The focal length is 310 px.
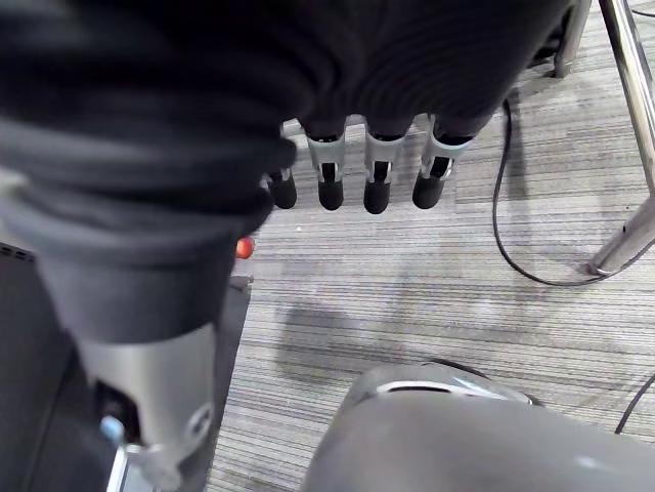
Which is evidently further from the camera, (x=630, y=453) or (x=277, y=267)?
(x=277, y=267)

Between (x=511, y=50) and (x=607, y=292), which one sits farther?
(x=607, y=292)

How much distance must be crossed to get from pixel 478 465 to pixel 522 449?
0.066 feet

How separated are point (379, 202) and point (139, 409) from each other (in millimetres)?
148

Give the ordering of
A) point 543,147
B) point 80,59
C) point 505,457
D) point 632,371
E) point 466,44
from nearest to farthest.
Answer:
point 80,59 → point 466,44 → point 505,457 → point 632,371 → point 543,147

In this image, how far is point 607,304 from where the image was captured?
46.8 centimetres

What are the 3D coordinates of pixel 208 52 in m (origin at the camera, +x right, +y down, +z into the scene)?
(-0.016, -0.029, 0.043)

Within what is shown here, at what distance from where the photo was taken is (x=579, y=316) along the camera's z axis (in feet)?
1.555

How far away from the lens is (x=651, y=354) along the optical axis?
16.86 inches

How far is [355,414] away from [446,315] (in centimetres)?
43.3

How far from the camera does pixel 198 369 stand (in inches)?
2.74

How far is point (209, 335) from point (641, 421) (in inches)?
23.88

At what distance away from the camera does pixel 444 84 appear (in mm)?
71

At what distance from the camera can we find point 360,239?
2.040 ft

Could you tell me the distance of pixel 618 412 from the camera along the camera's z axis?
41.9cm

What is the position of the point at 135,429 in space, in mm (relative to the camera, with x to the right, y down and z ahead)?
(-40, 37, 67)

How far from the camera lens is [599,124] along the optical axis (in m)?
0.540

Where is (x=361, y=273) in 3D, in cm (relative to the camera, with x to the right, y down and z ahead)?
(8.2, 3.0, 60.0)

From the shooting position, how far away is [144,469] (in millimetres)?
73

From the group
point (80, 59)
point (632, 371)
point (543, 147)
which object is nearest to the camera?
point (80, 59)

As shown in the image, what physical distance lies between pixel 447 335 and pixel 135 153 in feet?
1.823

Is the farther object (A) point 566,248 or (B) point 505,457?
(A) point 566,248

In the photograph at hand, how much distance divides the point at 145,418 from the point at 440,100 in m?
0.100
